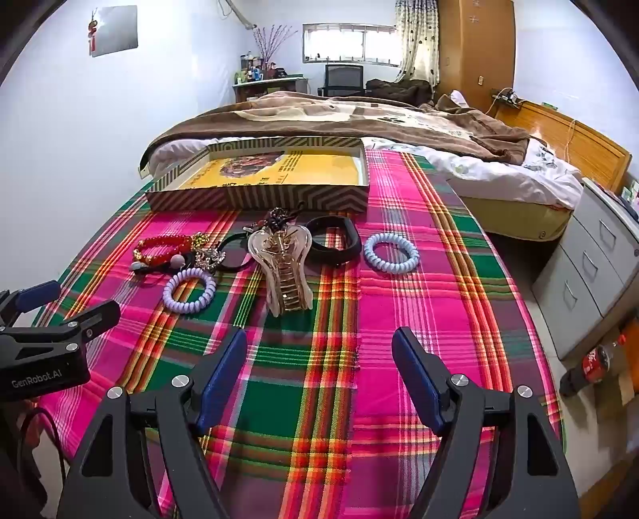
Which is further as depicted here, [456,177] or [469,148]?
[469,148]

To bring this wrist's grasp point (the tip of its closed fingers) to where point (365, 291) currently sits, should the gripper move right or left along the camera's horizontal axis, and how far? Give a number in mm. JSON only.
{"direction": "right", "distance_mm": 38}

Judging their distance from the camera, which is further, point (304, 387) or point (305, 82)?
point (305, 82)

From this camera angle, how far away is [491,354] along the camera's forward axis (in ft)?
0.485

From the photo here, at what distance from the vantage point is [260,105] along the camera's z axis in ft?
3.454

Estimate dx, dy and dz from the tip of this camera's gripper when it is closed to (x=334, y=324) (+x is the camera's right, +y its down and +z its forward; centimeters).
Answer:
(1.1, 0.5, 4.8)

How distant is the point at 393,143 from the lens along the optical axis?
682 mm

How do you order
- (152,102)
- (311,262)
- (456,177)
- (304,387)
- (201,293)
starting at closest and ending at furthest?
(304,387) < (201,293) < (311,262) < (456,177) < (152,102)

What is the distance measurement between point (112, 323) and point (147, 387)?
0.053m

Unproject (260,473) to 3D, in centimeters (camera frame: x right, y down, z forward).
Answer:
(-3.3, 11.7, 10.0)

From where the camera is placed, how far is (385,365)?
5.97 inches

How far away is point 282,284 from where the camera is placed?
0.551ft

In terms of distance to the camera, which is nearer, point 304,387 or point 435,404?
point 435,404

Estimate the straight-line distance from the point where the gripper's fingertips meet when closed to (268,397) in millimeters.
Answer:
56

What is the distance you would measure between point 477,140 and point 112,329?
140.3cm

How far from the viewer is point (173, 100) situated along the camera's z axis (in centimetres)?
133.7

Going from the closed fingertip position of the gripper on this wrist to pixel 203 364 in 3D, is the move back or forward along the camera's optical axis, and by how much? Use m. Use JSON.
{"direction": "back", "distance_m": 0.049}

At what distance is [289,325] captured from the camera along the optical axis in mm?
178

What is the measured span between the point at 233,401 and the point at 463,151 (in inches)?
38.83

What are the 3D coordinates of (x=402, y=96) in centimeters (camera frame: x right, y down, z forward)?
(83.4, -168.5, 186.8)

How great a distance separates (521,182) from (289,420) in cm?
96.1

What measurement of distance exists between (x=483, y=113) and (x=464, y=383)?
76.12 inches

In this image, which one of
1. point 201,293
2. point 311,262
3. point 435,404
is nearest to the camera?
point 435,404

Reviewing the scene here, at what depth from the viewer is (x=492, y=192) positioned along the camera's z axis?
637 mm

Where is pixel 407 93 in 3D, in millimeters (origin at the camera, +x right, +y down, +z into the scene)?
(902, -1741, 1876)

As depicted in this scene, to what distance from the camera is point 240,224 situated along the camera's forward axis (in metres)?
0.276

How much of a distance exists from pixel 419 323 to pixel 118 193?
66.99 inches
